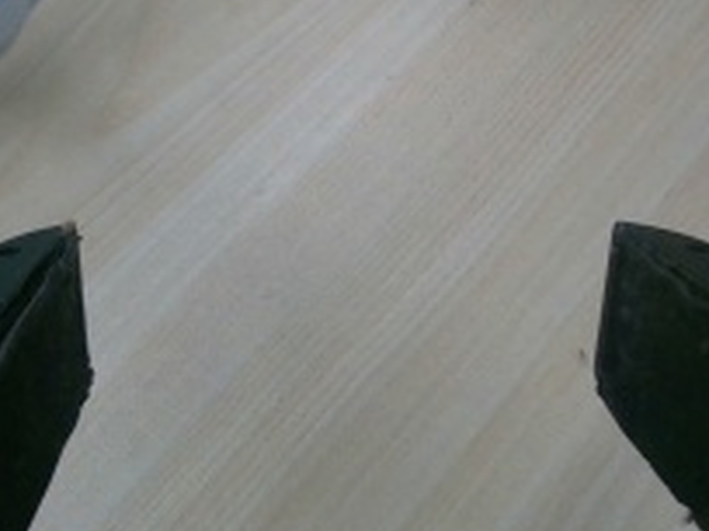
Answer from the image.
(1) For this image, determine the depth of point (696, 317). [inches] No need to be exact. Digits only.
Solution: 3
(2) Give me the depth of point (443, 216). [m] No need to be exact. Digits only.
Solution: 0.21
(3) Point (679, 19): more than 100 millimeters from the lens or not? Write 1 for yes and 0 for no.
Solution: 1
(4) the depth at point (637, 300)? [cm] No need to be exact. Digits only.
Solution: 9
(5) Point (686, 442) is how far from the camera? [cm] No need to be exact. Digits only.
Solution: 8
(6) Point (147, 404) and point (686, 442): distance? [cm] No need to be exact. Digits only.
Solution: 14
